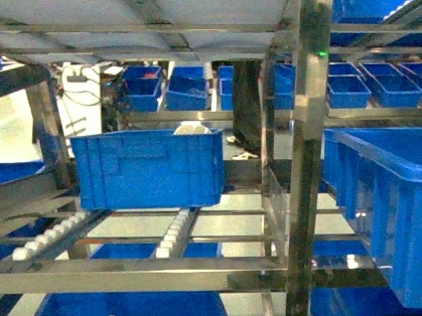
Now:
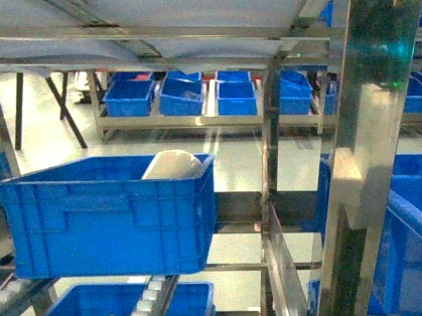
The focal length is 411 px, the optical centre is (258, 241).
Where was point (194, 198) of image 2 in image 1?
[212, 149]
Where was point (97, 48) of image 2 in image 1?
[147, 40]
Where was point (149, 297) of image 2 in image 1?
[180, 219]
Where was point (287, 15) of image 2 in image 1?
[275, 15]
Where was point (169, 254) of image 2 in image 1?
[194, 190]
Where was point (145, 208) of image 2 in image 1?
[176, 156]
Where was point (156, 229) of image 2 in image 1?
[184, 172]
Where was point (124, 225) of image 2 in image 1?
[161, 169]
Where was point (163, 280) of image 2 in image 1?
[188, 211]
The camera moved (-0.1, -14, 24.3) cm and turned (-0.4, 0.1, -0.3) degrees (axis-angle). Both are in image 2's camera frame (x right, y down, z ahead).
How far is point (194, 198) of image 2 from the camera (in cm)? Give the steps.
In image 1: (212, 149)
Lens distortion: small
Without the rotation = (212, 149) rotated by (0.4, -0.1, 0.3) degrees = (212, 146)
Disparity in y = 146 - 198 = -52 px
Pixels from centre = 146 - 241 = -95 px
Depth = (focal length * move down - pixels from centre * move ahead) / disparity = (411 * (-14) - (-95) * 24.3) / (-52) = (-5754 - (-2308.5)) / (-52) = -3445.5 / (-52) = 66.3 cm
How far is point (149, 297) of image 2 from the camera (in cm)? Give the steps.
In image 1: (180, 219)
Lens distortion: small
Without the rotation = (180, 219) rotated by (0.4, -0.1, 0.3) degrees = (179, 216)
Disparity in y = 216 - 297 = -81 px
Pixels from centre = 216 - 241 = -25 px
Depth = (focal length * move down - pixels from centre * move ahead) / disparity = (411 * (-14) - (-25) * 24.3) / (-81) = (-5754 - (-607.5)) / (-81) = -5146.5 / (-81) = 63.5 cm
